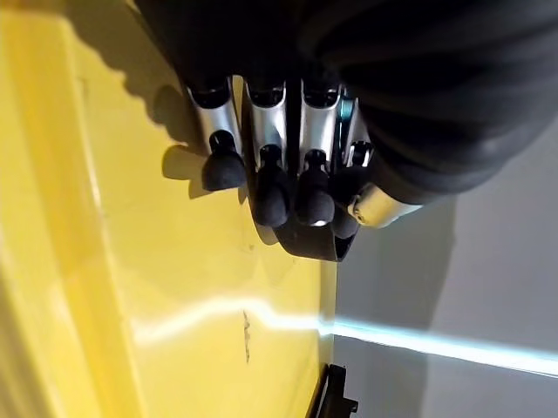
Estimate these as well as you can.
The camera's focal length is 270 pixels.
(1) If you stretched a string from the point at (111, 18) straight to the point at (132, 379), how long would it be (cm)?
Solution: 13.2 cm
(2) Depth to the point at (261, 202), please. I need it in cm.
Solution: 11.2 cm
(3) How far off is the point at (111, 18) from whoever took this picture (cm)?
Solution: 8.5 cm
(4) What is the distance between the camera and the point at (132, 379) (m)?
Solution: 0.113 m
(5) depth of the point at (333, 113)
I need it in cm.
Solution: 10.1 cm
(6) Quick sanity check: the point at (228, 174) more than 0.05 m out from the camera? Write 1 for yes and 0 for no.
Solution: 1
